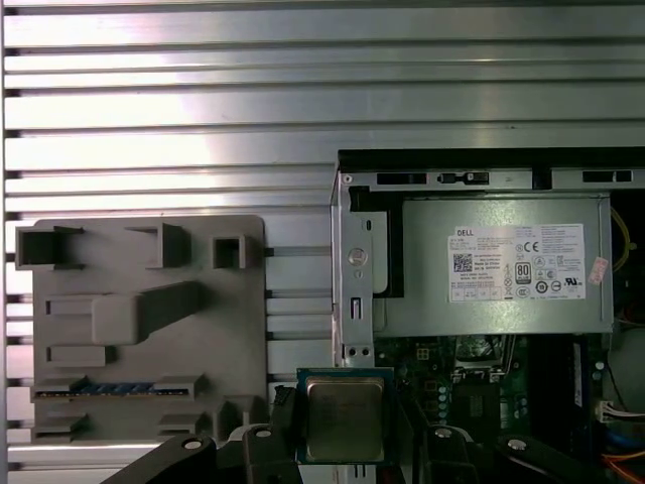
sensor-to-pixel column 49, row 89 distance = 387 millimeters.
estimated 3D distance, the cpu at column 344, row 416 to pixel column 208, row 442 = 60 millimeters.
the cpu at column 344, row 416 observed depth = 148 millimeters.
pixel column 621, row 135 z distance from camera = 382 millimeters.
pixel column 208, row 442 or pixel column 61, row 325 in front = Pixel column 208, row 442.
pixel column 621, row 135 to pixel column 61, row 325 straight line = 566 millimeters.
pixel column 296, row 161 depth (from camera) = 384 millimeters.
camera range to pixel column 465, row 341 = 360 millimeters.
